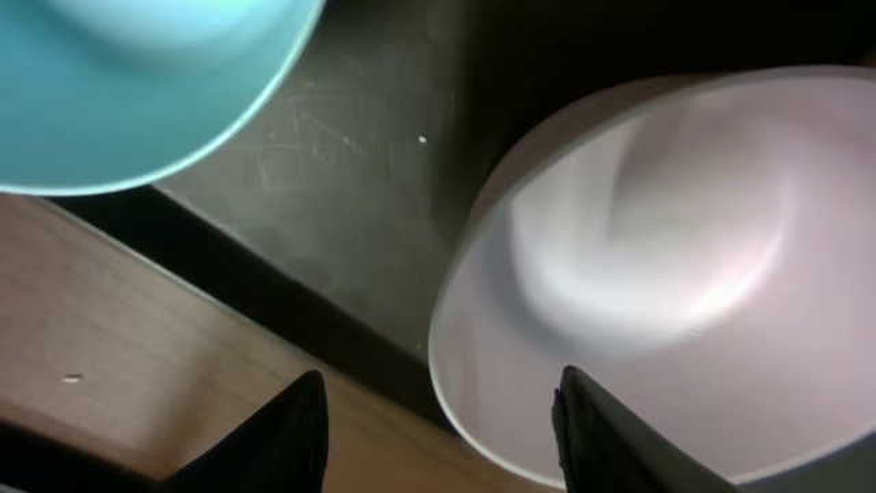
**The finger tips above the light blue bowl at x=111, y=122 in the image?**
No

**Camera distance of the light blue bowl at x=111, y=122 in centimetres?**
9.8 cm

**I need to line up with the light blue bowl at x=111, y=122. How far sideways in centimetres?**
Left by 7.2 cm

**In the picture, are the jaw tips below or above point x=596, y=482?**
Above

